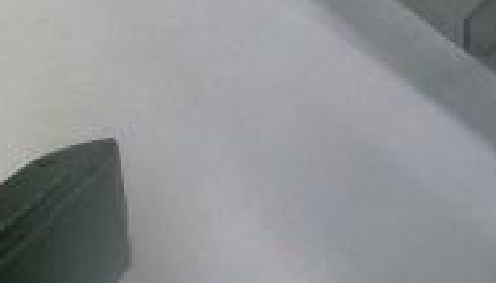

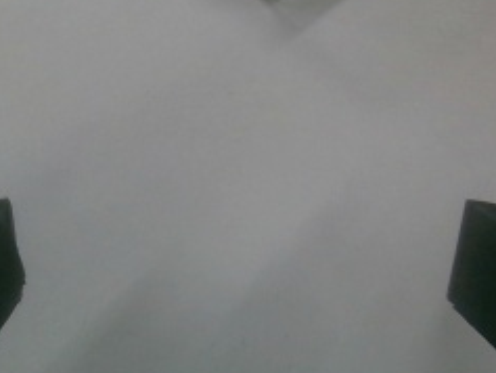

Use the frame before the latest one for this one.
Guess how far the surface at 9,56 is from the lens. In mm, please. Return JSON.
{"answer_mm": 222}
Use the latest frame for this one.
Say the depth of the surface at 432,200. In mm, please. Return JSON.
{"answer_mm": 153}
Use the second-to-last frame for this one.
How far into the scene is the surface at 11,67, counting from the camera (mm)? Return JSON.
{"answer_mm": 218}
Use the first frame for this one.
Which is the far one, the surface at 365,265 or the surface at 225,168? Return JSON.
{"answer": "surface at 225,168"}
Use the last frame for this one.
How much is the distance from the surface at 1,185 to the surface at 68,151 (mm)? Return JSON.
{"answer_mm": 25}
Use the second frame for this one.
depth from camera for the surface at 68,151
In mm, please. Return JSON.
{"answer_mm": 154}
